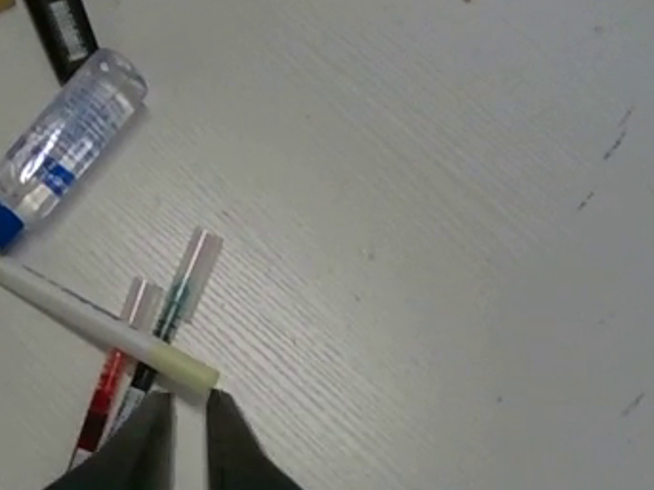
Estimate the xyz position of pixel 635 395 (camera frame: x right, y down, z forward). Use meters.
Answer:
(0.148, 0.074, 0.377)

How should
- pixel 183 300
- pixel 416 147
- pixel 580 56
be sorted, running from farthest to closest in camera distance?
1. pixel 580 56
2. pixel 416 147
3. pixel 183 300

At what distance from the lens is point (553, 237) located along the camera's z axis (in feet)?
1.299

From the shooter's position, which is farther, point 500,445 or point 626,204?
point 626,204

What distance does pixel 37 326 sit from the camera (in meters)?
0.334

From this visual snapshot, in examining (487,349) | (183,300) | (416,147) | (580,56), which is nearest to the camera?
(183,300)

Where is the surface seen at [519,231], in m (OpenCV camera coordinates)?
(0.095, -0.006, 0.393)

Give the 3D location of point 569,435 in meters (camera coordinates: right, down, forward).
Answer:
(0.114, 0.091, 0.364)

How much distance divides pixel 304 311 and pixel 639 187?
18.9cm

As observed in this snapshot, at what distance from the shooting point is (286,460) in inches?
13.21

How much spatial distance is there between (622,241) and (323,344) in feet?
0.537

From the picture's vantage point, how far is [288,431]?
34.0 centimetres

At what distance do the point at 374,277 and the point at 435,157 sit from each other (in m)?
0.073

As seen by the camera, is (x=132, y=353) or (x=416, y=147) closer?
(x=132, y=353)

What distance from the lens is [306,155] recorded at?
1.267 ft

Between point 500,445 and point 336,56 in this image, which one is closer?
point 500,445

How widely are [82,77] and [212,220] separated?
91 millimetres

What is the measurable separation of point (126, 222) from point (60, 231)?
0.033 meters

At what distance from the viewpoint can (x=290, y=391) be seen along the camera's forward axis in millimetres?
346

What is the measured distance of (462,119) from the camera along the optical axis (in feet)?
1.340

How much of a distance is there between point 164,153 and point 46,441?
0.152m

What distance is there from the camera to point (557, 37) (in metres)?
0.434

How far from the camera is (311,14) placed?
413 mm
